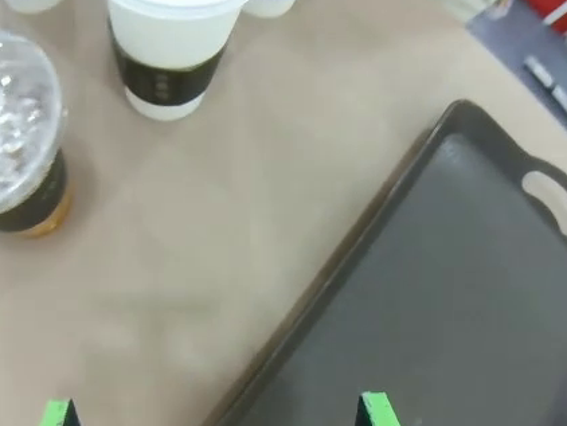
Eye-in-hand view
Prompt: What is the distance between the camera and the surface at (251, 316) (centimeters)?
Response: 33.9

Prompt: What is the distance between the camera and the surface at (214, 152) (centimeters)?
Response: 35.9

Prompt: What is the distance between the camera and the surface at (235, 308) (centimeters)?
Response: 33.7

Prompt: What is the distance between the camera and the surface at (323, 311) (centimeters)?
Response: 34.8

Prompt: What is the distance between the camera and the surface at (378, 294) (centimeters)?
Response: 36.3

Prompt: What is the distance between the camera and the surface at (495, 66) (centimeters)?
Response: 46.0

